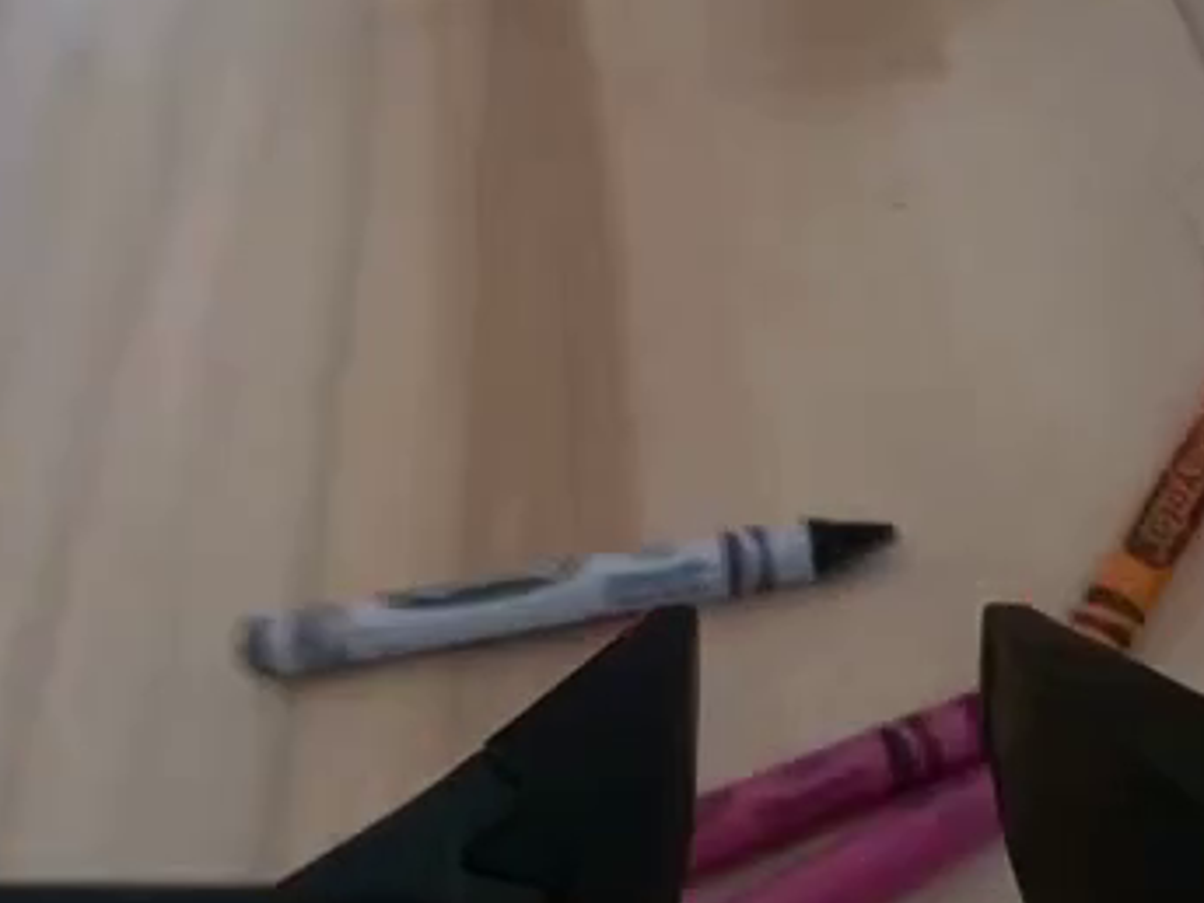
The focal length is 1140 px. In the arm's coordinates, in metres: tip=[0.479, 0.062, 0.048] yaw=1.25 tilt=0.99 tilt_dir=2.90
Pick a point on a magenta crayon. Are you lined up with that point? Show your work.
Magenta crayon: pixel (764, 810)
Spot straight below the gripper: (881, 808)
Error right in the picture ≈ -0.014 m
Error up in the picture ≈ 0.002 m
Picture right, in the arm's axes = (cos(yaw), sin(yaw)) = (cos(1.25), sin(1.25)) = (0.315, 0.949)
Picture up, in the arm's axes = (-sin(yaw), cos(yaw)) = (-0.949, 0.315)
Move = error right * picture right + error up * picture up = -0.014 * (0.315, 0.949) + 0.002 * (-0.949, 0.315) = (-0.006, -0.013) m
Goal = tip + move = (0.479, 0.062) + (-0.006, -0.013) = (0.473, 0.049) m
Distance to move = sqrt((-0.006)^2 + (-0.013)^2) = 0.014 m
Lined up (within 0.02 m)? 0.014 < 0.02, so yes
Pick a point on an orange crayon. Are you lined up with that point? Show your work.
Orange crayon: pixel (1121, 593)
Spot straight below the gripper: (881, 808)
Error right in the picture ≈ 0.034 m
Error up in the picture ≈ 0.027 m
Picture right, in the arm's axes = (cos(yaw), sin(yaw)) = (cos(1.25), sin(1.25)) = (0.315, 0.949)
Picture up, in the arm's axes = (-sin(yaw), cos(yaw)) = (-0.949, 0.315)
Move = error right * picture right + error up * picture up = 0.034 * (0.315, 0.949) + 0.027 * (-0.949, 0.315) = (-0.015, 0.041) m
Goal = tip + move = (0.479, 0.062) + (-0.015, 0.041) = (0.464, 0.103) m
Distance to move = sqrt((-0.015)^2 + 0.041^2) = 0.044 m
Lined up (within 0.02 m)? 0.044 >= 0.02, so no
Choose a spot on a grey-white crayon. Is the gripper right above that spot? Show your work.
Grey-white crayon: pixel (747, 561)
Spot straight below the gripper: (881, 808)
Error right in the picture ≈ -0.016 m
Error up in the picture ≈ 0.036 m
Picture right, in the arm's axes = (cos(yaw), sin(yaw)) = (cos(1.25), sin(1.25)) = (0.315, 0.949)
Picture up, in the arm's axes = (-sin(yaw), cos(yaw)) = (-0.949, 0.315)
Move = error right * picture right + error up * picture up = -0.016 * (0.315, 0.949) + 0.036 * (-0.949, 0.315) = (-0.039, -0.004) m
Goal = tip + move = (0.479, 0.062) + (-0.039, -0.004) = (0.440, 0.058) m
Distance to move = sqrt((-0.039)^2 + (-0.004)^2) = 0.039 m
Lined up (within 0.02 m)? 0.039 >= 0.02, so no
